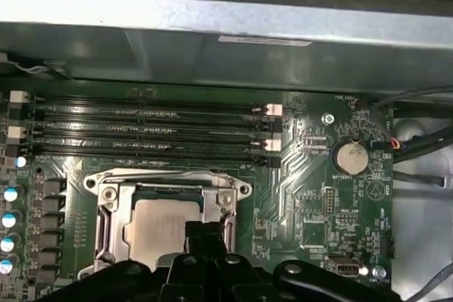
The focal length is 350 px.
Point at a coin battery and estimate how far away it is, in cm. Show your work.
Location: (351, 156)
Edges: (330, 157), (368, 157)
Size in the image = 368 - 330 = 38 px
Real size ≈ 2.3 cm
Depth = focal length · real size / size in the image = 350 · 2.3 / 38 = 21.2 cm
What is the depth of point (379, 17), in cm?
6.9
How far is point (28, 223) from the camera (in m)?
0.207
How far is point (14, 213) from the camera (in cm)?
20.1
